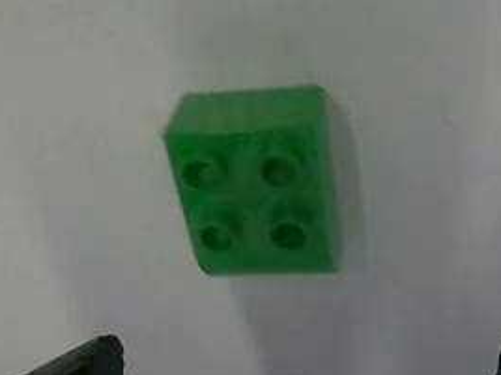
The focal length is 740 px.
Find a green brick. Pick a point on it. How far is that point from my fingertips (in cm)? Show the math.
Where the fingertips would meet: at (305, 351), depth: about 14.9 cm
Green brick: at (249, 152), depth: about 15.0 cm
Forward = object depth - fingertip depth = 15.0 - 14.9 = 0.1 cm
Right of the fingertips: about -1.1 cm
Down from the fingertips: about -4.1 cm
Total distance = sqrt(forward^2 + right^2 + down^2) = sqrt(0.1^2 + (-1.1)^2 + (-4.1)^2) = 4.2 cm
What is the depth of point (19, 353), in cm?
22.3
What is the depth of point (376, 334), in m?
0.205
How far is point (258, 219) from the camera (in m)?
0.159
